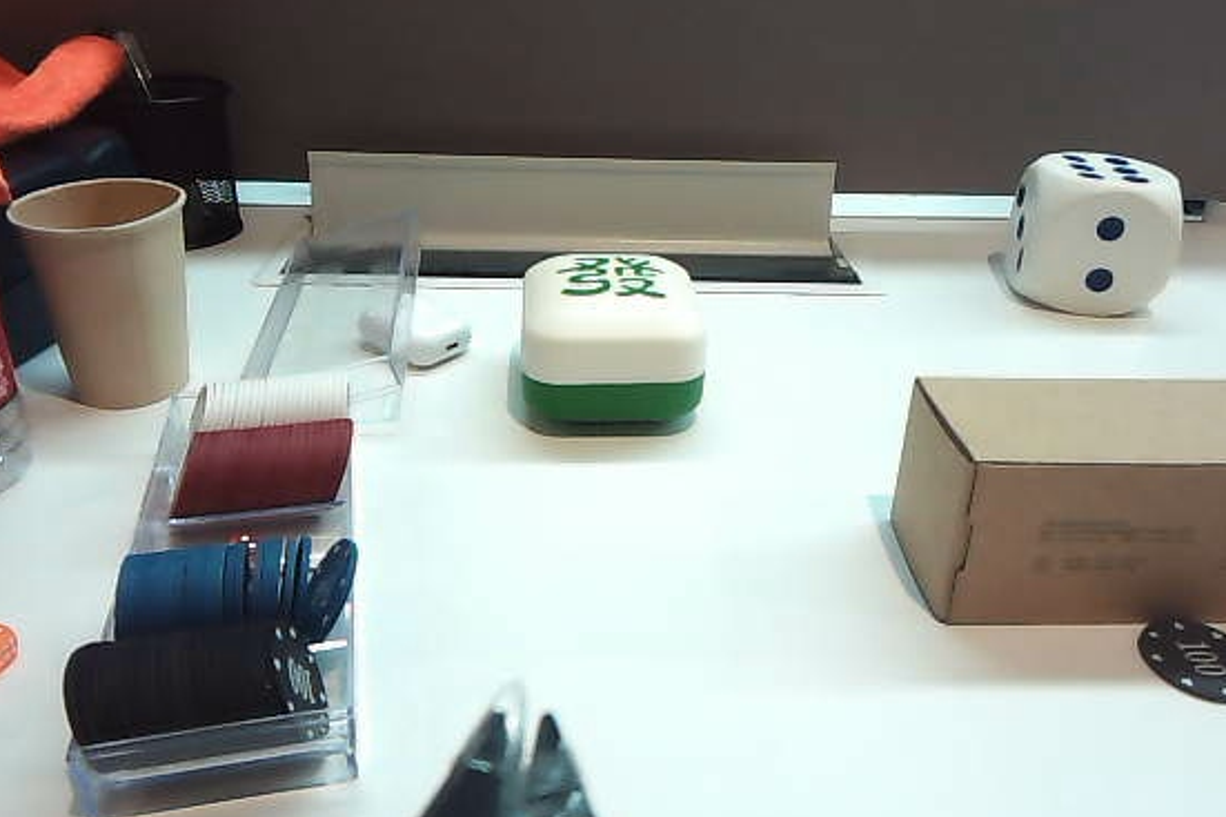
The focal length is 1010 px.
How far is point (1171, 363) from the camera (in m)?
0.553
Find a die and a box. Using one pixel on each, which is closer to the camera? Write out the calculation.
Die: at (1093, 234), depth ≈ 58.8 cm
Box: at (1053, 501), depth ≈ 33.9 cm
Depths: 33.9 < 58.8
Closer to the camera: box
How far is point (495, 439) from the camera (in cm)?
46.3
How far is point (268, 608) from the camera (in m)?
0.307
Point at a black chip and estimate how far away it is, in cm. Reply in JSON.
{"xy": [1198, 657], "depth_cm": 34.6}
